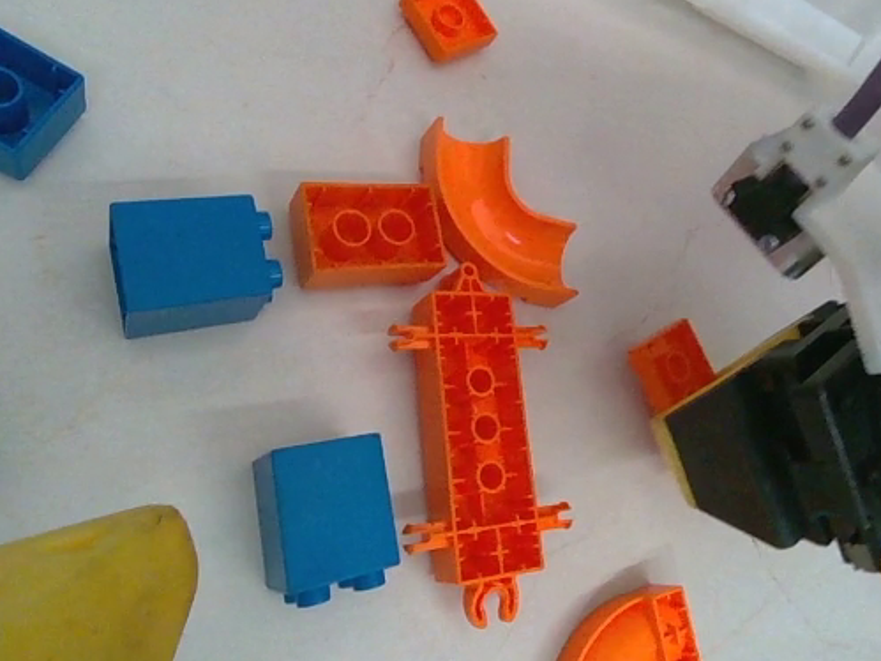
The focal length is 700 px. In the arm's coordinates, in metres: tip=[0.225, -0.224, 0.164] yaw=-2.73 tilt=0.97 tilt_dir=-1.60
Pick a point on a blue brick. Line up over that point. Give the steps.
Blue brick: pixel (22, 98)
Where the gripper would land: (311, 557)
Offset right in the picture ≈ -0.093 m
Offset up in the picture ≈ 0.121 m
Picture right, in the arm's axes = (cos(yaw), sin(yaw)) = (cos(-2.73), sin(-2.73)) = (-0.916, -0.400)
Picture up, in the arm's axes = (-sin(yaw), cos(yaw)) = (0.400, -0.916)
Move = offset right · picture right + offset up · picture up = -0.093 · (-0.916, -0.400) + 0.121 · (0.400, -0.916) = (0.134, -0.074) m
Target = tip + move = (0.225, -0.224) + (0.134, -0.074) = (0.359, -0.298) m
Length of the move = √(0.134² + (-0.074)²) = 0.153 m
Lined up before moving (within 0.02 m)? 0.153 ≥ 0.02, so no
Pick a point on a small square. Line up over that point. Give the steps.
Small square: pixel (445, 16)
Where the gripper would land: (311, 557)
Offset right in the picture ≈ 0.038 m
Offset up in the picture ≈ 0.220 m
Picture right, in the arm's axes = (cos(yaw), sin(yaw)) = (cos(-2.73), sin(-2.73)) = (-0.916, -0.400)
Picture up, in the arm's axes = (-sin(yaw), cos(yaw)) = (0.400, -0.916)
Move = offset right · picture right + offset up · picture up = 0.038 · (-0.916, -0.400) + 0.220 · (0.400, -0.916) = (0.053, -0.217) m
Target = tip + move = (0.225, -0.224) + (0.053, -0.217) = (0.278, -0.441) m
Length of the move = √(0.053² + (-0.217)²) = 0.223 m
Lined up before moving (within 0.02 m)? 0.223 ≥ 0.02, so no
